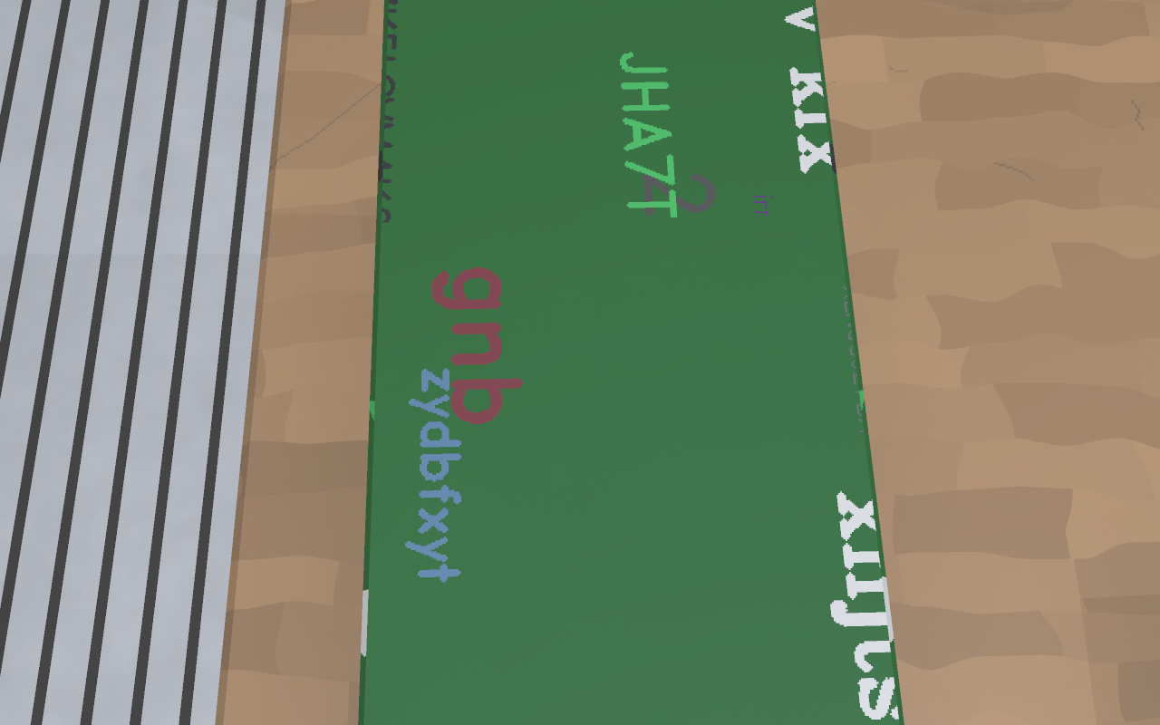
Q: Who's closer to the camera, point (600,489) or point (1075,579)?
A: point (600,489)
Q: Can you tell how far point (378,477) is from the camera in m? Leave out the unit.
A: 0.158
Q: Based on this photo, what's the distance between point (511,396) and point (857,676) in m? Leave out the unit.
A: 0.056
Q: Checking: how far is point (529,600) from point (600,489) in m? Leave out the unit.
A: 0.017
Q: What depth does the camera see point (511,396) at in m? Leave out the unit.
A: 0.162
Q: Point (529,600) is how far from the camera in m? Leave out the unit.
A: 0.152
